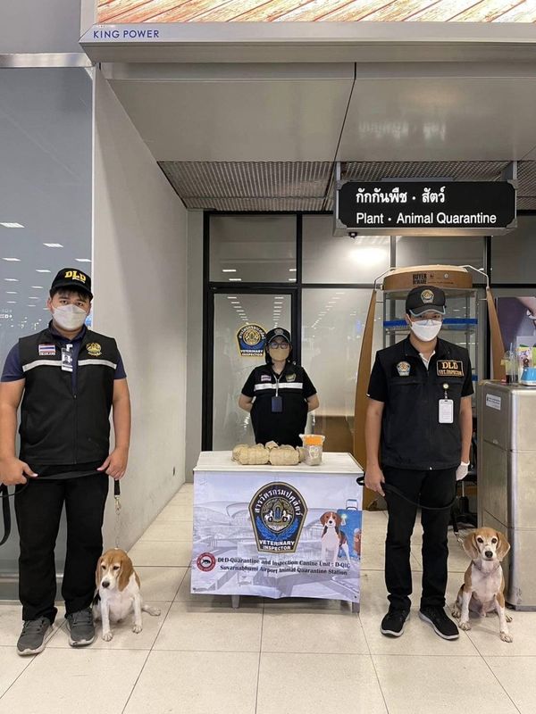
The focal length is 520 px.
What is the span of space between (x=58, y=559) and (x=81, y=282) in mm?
1649

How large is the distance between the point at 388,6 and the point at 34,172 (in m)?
2.21

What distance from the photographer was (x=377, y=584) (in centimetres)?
331

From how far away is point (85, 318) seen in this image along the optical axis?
2633 mm

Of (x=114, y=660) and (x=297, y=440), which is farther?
(x=297, y=440)

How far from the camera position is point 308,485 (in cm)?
287

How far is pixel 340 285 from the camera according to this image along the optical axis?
19.7 ft

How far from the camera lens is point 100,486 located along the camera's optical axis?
8.80 ft

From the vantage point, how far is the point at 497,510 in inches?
124

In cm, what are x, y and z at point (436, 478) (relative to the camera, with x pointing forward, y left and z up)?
(275, -89, -64)

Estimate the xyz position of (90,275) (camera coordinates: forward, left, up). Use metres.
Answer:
(3.12, 1.06, 0.49)

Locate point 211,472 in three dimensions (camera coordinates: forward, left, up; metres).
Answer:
(2.85, 0.31, -0.63)

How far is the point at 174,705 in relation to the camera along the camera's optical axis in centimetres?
211

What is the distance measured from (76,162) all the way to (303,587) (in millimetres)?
2792

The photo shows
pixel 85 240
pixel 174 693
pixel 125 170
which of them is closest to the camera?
pixel 174 693

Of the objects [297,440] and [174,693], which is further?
[297,440]

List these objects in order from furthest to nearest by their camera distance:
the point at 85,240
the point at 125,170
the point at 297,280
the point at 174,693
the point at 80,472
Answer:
1. the point at 297,280
2. the point at 125,170
3. the point at 85,240
4. the point at 80,472
5. the point at 174,693

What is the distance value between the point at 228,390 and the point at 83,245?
3250 millimetres

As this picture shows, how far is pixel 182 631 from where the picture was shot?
8.85 feet

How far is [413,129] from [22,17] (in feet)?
8.76

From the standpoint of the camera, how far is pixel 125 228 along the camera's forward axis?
3.72 meters

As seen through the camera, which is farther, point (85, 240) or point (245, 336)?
point (245, 336)

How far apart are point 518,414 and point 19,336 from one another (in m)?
2.93
